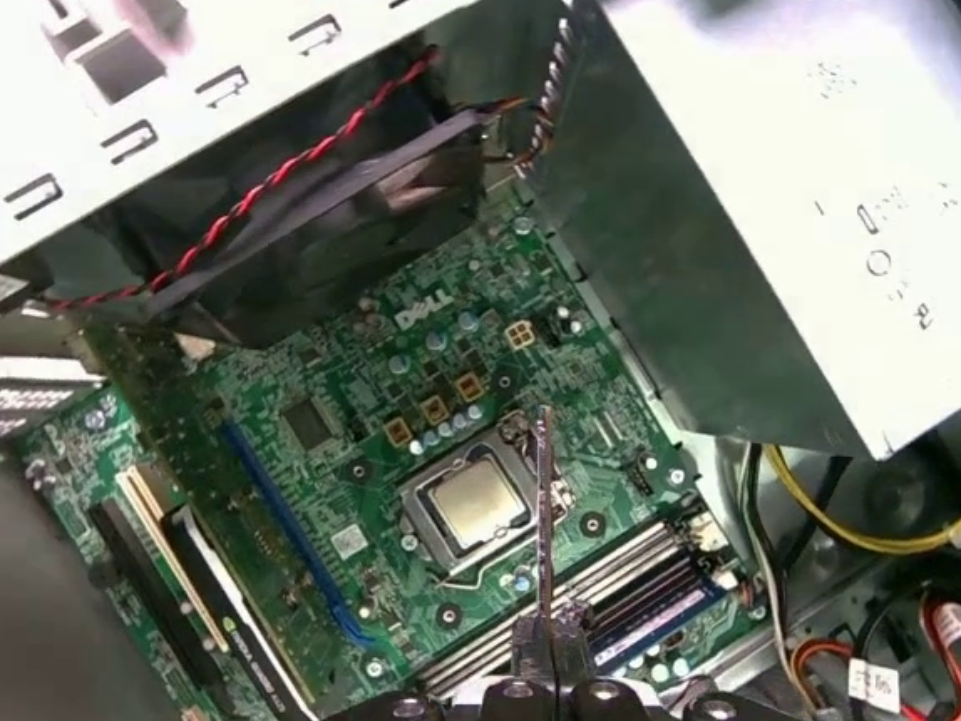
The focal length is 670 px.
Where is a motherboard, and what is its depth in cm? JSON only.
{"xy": [325, 492], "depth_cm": 29.0}
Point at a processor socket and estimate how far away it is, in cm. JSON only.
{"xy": [469, 502], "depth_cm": 28.8}
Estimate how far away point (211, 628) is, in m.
0.27
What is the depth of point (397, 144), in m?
0.15
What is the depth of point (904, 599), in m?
0.29
